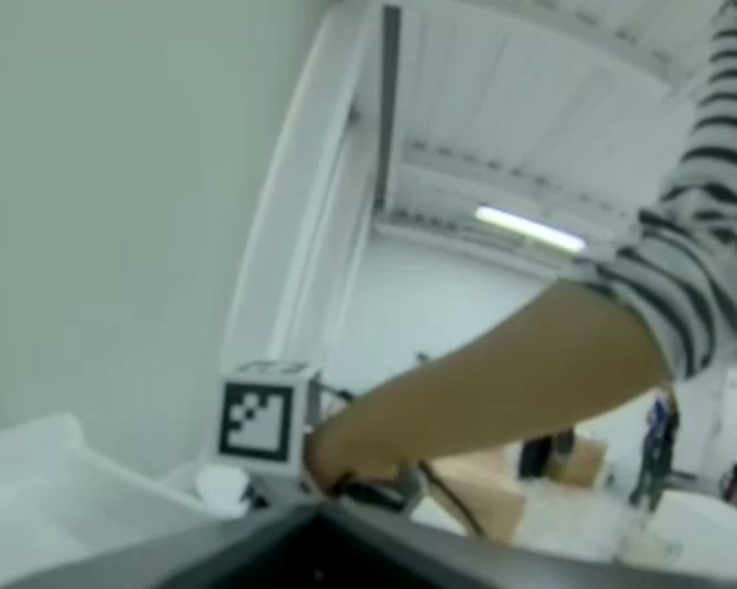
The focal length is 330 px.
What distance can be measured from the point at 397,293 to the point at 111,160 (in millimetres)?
3472

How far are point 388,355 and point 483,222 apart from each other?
1.795 metres

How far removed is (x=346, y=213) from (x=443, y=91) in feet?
3.511

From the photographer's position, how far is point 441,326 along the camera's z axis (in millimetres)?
3800

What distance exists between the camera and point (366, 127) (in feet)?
7.353

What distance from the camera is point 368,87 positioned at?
1944 millimetres

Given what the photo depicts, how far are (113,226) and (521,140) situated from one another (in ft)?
8.866

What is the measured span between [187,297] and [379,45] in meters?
1.684

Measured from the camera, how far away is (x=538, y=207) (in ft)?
9.285

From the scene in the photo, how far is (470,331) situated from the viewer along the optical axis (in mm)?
3810

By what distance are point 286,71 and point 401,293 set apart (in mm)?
2954

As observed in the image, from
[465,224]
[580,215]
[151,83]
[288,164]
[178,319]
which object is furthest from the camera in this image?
[465,224]

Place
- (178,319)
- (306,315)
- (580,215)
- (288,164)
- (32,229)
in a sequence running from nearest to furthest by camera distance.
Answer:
(32,229), (178,319), (288,164), (306,315), (580,215)

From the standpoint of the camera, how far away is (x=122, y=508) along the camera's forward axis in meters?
0.244

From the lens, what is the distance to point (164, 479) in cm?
75.1

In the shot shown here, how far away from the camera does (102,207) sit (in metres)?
0.437

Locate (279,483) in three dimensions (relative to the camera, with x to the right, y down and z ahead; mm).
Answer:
(-52, 117, 180)

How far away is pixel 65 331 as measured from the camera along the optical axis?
1.291 ft

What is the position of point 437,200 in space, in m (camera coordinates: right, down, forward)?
(0.712, -0.971, 3.453)

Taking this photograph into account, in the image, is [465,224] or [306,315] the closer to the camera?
[306,315]

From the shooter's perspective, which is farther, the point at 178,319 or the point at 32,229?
the point at 178,319

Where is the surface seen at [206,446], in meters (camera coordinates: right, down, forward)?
(-0.575, 0.544, 1.026)

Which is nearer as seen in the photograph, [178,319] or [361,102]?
[178,319]
